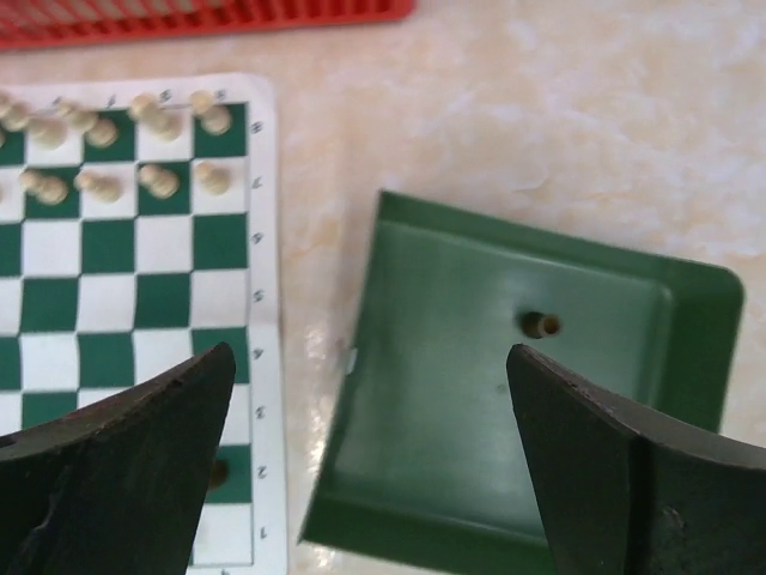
Can you tell me which way the gripper should slide sideways to avoid the dark green tray at (424, 484)?
left
Could you check whether the gripper is right or left of the board at (121, 288) in this image?
right
With respect to the board at (121, 288), does the dark green tray at (424, 484) appear down or up in the frame?
down
